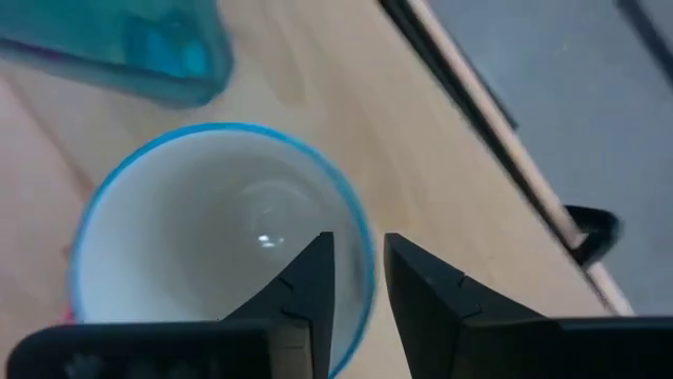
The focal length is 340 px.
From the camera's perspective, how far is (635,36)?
1.268 m

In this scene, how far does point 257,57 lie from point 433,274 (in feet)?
0.553

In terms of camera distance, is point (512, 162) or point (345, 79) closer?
point (345, 79)

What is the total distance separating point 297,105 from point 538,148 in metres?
1.295

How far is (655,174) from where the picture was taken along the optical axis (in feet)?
4.152

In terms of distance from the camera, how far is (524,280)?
20.8 cm

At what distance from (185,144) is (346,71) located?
125 millimetres

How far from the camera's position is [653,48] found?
127.1cm

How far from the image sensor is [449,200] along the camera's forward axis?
0.670 ft

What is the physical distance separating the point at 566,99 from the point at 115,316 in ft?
4.967

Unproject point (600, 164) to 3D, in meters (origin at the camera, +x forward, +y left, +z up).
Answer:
(1.254, -0.982, 0.087)

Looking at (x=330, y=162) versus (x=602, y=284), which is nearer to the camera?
(x=330, y=162)

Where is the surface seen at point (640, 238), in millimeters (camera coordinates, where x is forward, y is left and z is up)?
(1260, -1135, -187)

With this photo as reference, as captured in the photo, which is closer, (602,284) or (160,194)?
(160,194)

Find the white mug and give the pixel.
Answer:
[210,242]

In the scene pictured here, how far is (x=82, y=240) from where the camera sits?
0.091 meters

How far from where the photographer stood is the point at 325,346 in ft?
0.249

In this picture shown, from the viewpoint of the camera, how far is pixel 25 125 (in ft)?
1.103
